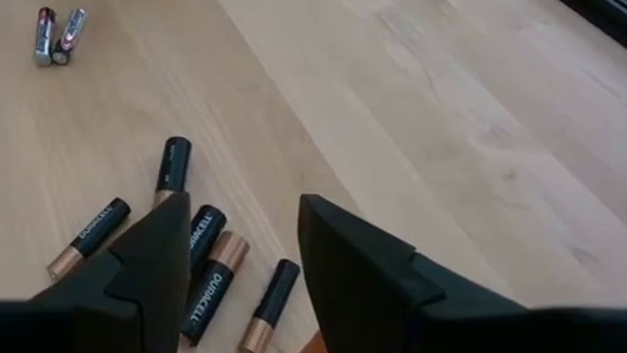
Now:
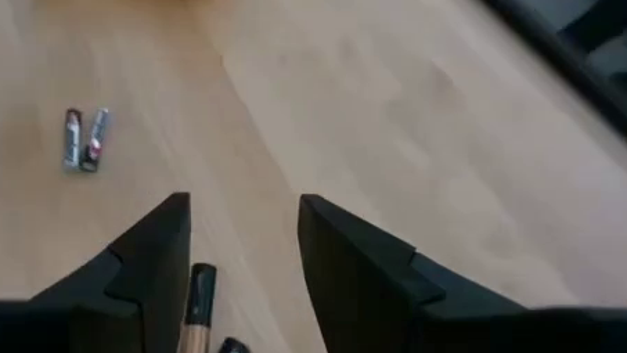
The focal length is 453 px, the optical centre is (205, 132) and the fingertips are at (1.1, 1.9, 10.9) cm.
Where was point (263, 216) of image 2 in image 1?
[243, 106]
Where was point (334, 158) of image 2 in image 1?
[323, 62]
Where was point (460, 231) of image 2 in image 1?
[456, 126]
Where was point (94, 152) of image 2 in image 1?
[67, 43]
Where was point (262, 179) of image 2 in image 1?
[243, 75]
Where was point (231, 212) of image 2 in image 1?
[209, 101]
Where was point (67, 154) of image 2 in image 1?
[38, 45]
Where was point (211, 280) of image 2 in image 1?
[184, 152]
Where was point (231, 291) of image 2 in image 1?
[208, 169]
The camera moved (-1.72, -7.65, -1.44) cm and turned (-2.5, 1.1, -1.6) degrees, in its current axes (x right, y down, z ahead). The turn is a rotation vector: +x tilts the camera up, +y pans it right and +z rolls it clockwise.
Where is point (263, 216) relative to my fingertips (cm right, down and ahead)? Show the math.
In image 1: (243, 106)
Lens distortion: small
Without the rotation = (243, 106) rotated by (2.5, -1.1, 1.6) degrees = (235, 87)
Disparity in y = 87 - 216 = -129 px
Pixels from centre = 87 - 132 = -45 px
Depth = (focal length · move down - pixels from centre · move ahead) / disparity = (453 · (-7.65) - (-45) · (-1.44)) / (-129) = (-3465.45 - 64.8) / (-129) = -3530.25 / (-129) = 27.4 cm
Right of the camera = (x - centre x) · depth / focal length = (263 - 205) · 27.4 / 453 = 3.5 cm
Down from the camera = (y - centre y) · depth / focal length = (216 - 132) · 27.4 / 453 = 5.1 cm
From the fingertips = (right, down, depth) - fingertips = (3.5, 5.1, 27.4) - (1.1, 1.9, 10.9) = (2.4, 3.2, 16.5) cm
Is that point where the fingertips would close? no
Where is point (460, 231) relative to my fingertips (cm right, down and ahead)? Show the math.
In image 1: (456, 126)
Lens distortion: small
Without the rotation = (456, 126) rotated by (2.5, -1.1, 1.6) degrees = (445, 113)
Disparity in y = 113 - 231 = -118 px
Pixels from centre = 113 - 132 = -19 px
Depth = (focal length · move down - pixels from centre · move ahead) / disparity = (453 · (-7.65) - (-19) · (-1.44)) / (-118) = (-3465.45 - 27.36) / (-118) = -3492.81 / (-118) = 29.6 cm
Right of the camera ≈ 16.8 cm
Down from the camera ≈ 6.6 cm
From the fingertips = (right, down, depth) - fingertips = (16.8, 6.6, 29.6) - (1.1, 1.9, 10.9) = (15.7, 4.7, 18.7) cm
Is that point where the fingertips would close? no
